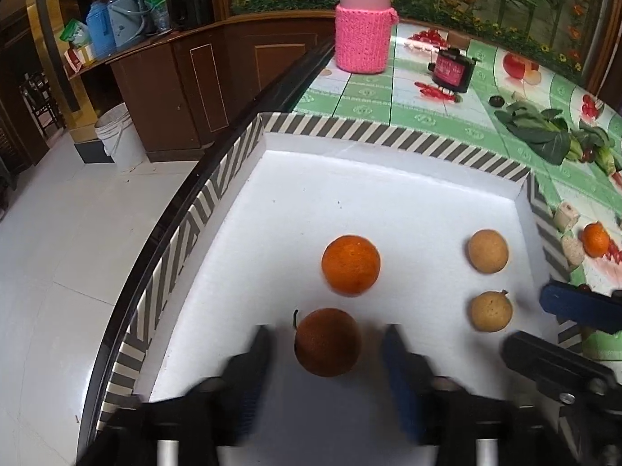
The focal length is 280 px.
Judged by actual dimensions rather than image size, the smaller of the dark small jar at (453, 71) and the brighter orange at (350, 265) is the brighter orange.
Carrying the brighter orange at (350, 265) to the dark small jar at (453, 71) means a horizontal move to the right in the frame.
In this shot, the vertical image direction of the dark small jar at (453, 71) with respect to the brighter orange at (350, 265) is up.
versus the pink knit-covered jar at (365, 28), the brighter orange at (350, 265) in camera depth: closer
